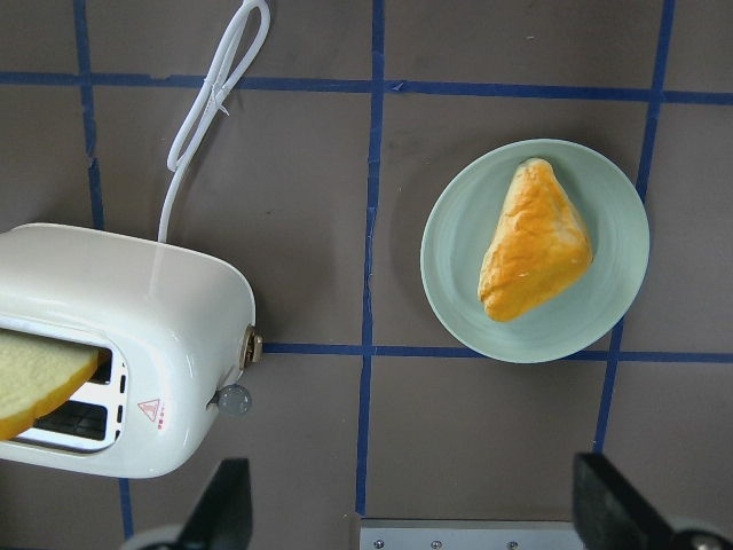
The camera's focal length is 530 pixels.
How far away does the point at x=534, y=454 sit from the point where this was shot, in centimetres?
The range from the camera to the point at x=534, y=454 is 53.9 cm.

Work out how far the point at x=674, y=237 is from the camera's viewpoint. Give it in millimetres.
The camera sees the point at x=674, y=237 at a depth of 483 mm.

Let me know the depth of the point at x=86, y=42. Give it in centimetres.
In camera coordinates, the point at x=86, y=42 has a depth of 43.9 cm.

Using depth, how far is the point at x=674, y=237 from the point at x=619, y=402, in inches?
The point at x=674, y=237 and the point at x=619, y=402 are 6.7 in apart.

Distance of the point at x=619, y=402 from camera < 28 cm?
No

